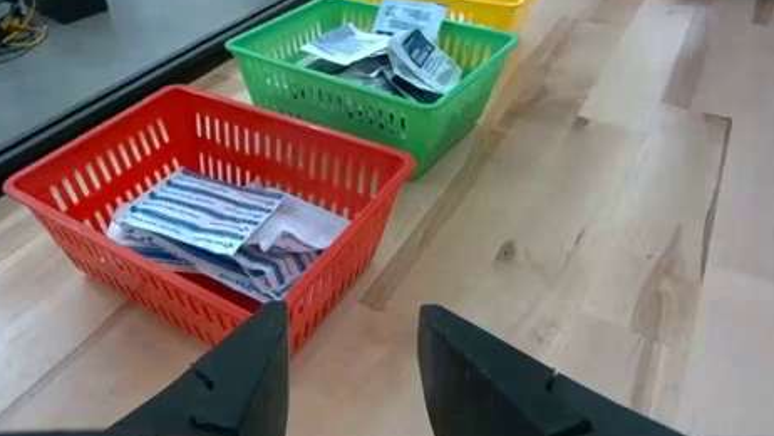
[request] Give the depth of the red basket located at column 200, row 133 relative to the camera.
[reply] 0.307m, roughly.
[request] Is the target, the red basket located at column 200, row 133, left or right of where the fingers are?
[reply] Going by the photo, left.
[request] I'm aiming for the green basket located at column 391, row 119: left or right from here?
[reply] I'd say right.
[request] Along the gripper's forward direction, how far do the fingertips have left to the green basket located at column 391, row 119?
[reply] 0.210m more.
